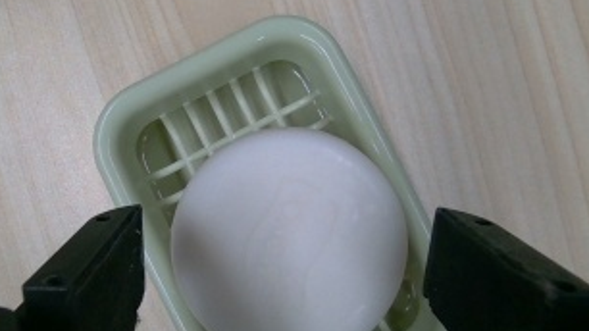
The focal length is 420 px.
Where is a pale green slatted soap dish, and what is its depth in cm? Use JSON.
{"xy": [270, 79], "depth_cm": 14.5}
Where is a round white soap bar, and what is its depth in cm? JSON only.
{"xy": [287, 233], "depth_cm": 10.8}
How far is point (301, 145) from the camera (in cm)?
10.8
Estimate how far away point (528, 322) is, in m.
0.066
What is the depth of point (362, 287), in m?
0.108
